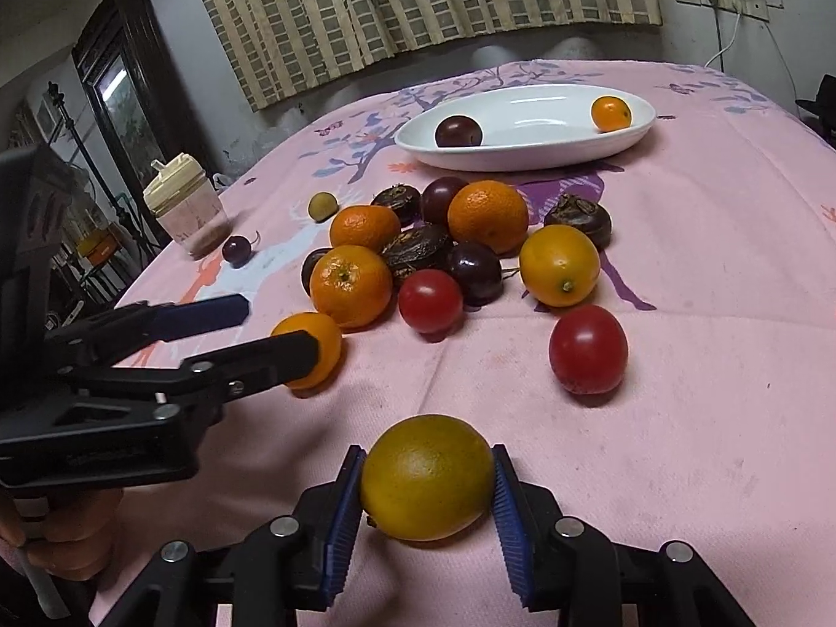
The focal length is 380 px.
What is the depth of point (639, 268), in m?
0.166
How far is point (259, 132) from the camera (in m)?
1.270
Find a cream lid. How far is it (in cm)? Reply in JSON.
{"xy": [178, 176], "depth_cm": 32.0}
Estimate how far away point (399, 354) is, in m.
0.176
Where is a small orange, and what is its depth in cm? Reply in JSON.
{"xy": [488, 212], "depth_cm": 18.3}
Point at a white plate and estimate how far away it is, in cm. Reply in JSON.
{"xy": [540, 126], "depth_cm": 32.9}
